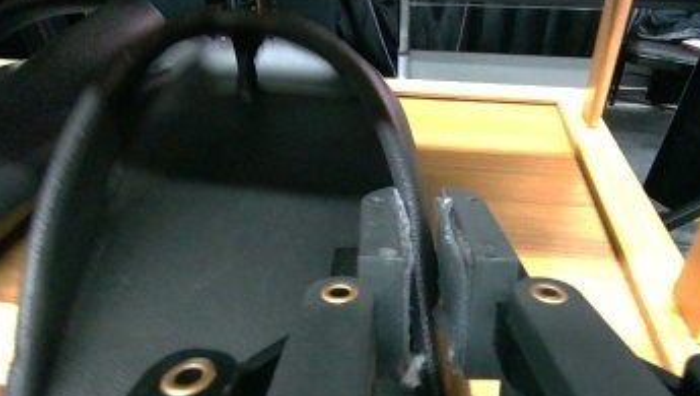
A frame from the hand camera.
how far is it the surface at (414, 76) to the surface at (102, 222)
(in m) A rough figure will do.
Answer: Somewhere around 1.70 m.
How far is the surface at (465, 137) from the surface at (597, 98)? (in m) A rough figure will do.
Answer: Roughly 0.07 m in a straight line.
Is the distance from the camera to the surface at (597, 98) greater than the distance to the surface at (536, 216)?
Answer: yes
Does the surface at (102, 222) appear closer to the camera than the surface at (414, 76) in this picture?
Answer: yes
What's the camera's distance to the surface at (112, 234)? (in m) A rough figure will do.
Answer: Roughly 0.17 m from the viewpoint.
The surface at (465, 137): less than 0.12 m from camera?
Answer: no
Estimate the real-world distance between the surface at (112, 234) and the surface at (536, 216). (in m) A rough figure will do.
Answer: Around 0.16 m.
